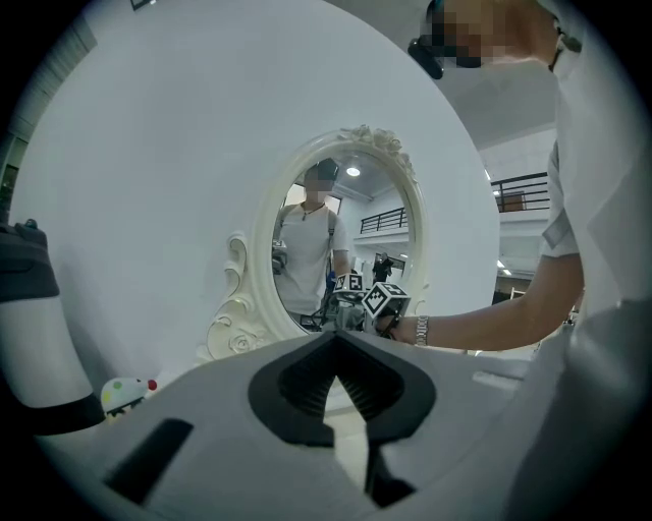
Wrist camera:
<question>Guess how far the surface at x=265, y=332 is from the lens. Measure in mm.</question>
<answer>Roughly 314 mm from the viewpoint.</answer>
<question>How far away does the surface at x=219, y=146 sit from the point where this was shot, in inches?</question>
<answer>It's roughly 10.5 in from the lens.</answer>
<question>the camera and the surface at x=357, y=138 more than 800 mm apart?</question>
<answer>Nope.</answer>
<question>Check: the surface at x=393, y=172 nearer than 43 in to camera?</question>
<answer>Yep.</answer>
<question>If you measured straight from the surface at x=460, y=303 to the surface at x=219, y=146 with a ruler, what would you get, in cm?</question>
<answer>Approximately 114.3 cm.</answer>
